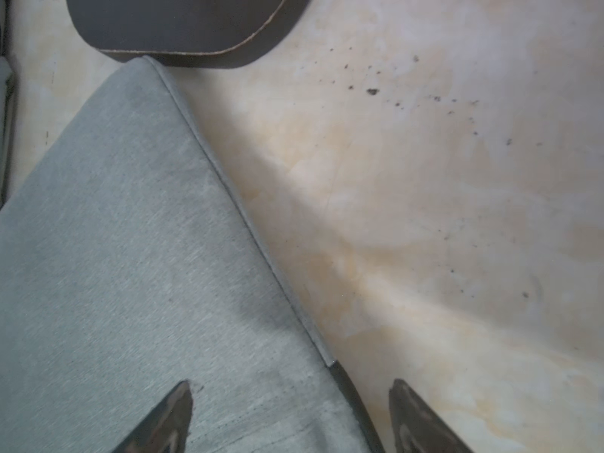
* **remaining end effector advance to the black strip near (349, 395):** 0.9 centimetres
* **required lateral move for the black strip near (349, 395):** right
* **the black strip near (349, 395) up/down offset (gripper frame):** 2.2 centimetres down
